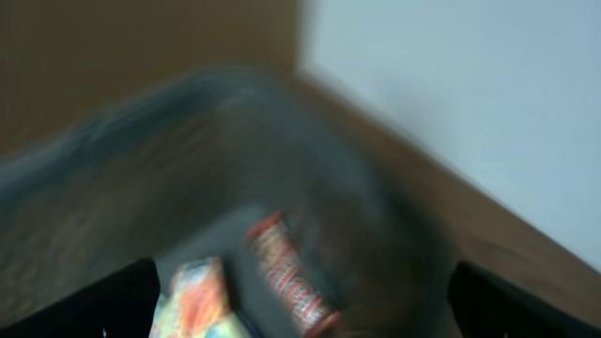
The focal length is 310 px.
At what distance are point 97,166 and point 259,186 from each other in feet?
0.708

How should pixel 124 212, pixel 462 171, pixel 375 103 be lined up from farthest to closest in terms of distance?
pixel 375 103
pixel 462 171
pixel 124 212

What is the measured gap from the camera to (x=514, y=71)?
388 mm

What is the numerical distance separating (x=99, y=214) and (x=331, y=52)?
0.464m

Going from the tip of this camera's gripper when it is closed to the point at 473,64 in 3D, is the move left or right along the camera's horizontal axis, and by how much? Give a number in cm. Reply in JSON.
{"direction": "right", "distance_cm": 23.5}

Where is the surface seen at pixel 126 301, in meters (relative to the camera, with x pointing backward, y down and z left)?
(-0.081, 0.035, 0.047)

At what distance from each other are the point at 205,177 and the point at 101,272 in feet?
0.541

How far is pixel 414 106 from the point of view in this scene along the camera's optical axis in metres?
0.519

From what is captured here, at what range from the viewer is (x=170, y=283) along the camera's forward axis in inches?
16.91

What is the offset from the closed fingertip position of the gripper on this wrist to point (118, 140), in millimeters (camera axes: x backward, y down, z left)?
(-185, -61, 170)

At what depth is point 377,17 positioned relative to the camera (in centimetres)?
47.2

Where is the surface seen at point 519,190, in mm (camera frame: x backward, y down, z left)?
(-483, 33, -346)

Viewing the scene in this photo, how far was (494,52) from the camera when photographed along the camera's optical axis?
390mm

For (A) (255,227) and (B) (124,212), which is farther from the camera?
(A) (255,227)

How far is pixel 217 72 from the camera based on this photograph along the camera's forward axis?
324 mm

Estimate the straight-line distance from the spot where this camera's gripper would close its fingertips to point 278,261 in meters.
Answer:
0.370

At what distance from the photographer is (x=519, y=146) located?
43.8 cm

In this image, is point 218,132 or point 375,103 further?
point 375,103

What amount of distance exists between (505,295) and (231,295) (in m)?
0.412

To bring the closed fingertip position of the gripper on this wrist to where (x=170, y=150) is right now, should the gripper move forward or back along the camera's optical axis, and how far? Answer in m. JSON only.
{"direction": "forward", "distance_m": 0.233}

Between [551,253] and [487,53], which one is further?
[551,253]

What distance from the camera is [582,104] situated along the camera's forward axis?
36.0 centimetres

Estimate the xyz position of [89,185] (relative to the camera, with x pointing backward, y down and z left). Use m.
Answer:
(-0.284, 0.015, 0.201)

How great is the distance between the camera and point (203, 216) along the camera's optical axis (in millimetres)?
442

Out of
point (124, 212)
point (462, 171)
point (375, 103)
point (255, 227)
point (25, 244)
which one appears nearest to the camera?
point (25, 244)

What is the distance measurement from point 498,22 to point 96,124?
1.496 ft

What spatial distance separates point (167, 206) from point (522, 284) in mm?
545
